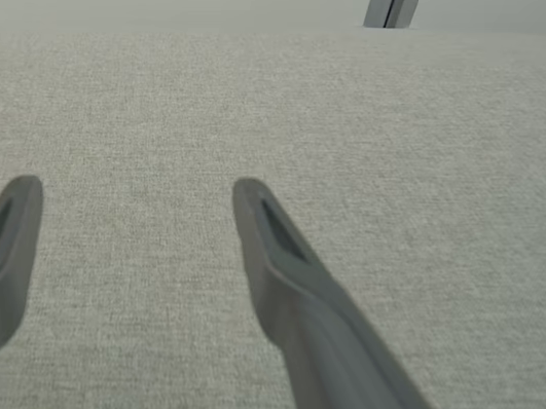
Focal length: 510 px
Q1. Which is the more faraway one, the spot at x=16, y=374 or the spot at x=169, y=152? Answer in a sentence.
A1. Of the spot at x=16, y=374 and the spot at x=169, y=152, the one farther from the camera is the spot at x=169, y=152.

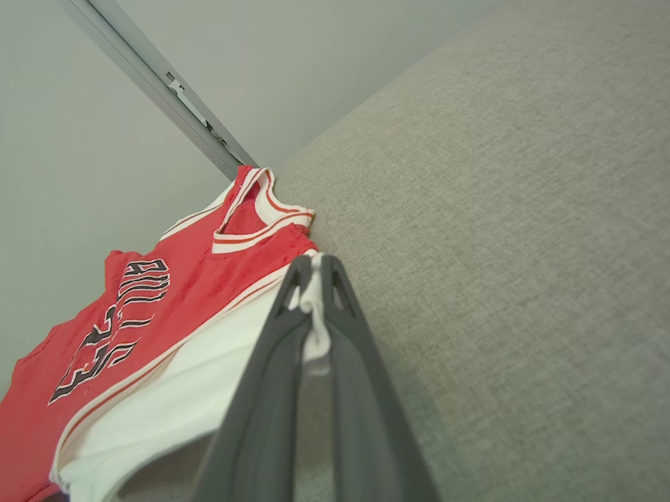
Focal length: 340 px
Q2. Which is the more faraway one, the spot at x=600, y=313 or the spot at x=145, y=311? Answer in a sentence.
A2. Of the spot at x=600, y=313 and the spot at x=145, y=311, the one farther from the camera is the spot at x=145, y=311.

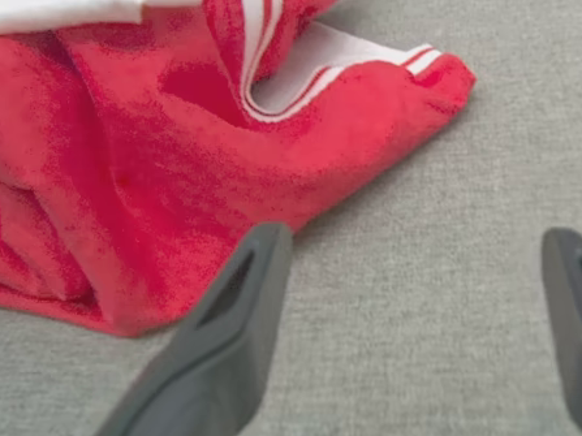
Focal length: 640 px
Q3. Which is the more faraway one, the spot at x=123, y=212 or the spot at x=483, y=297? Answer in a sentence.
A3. Of the spot at x=123, y=212 and the spot at x=483, y=297, the one farther from the camera is the spot at x=123, y=212.

